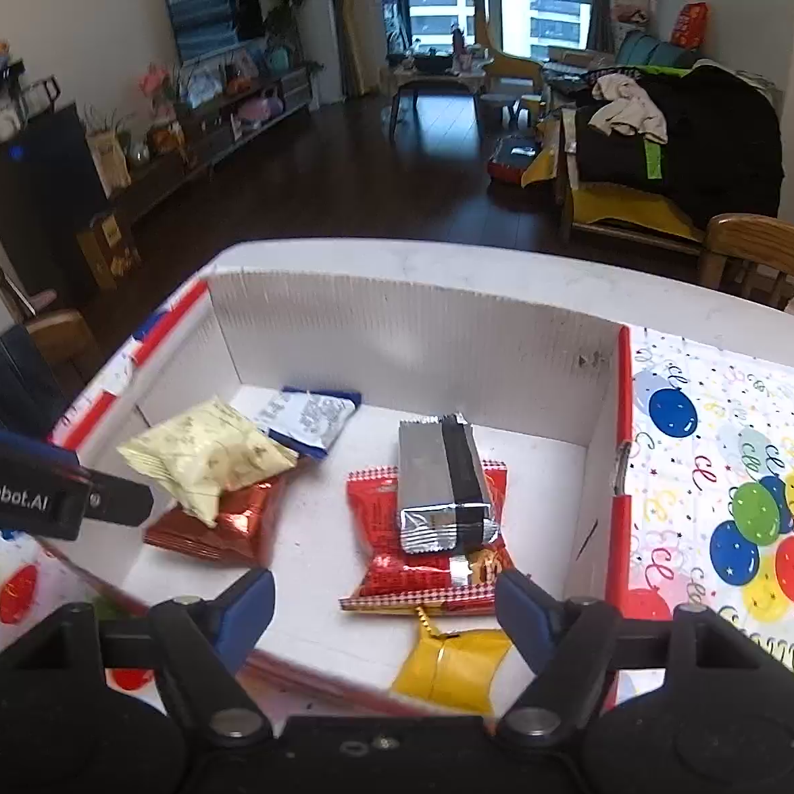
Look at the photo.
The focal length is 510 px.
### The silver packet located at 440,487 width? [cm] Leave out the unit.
4.7

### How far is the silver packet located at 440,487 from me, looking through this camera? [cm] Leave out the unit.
26.1

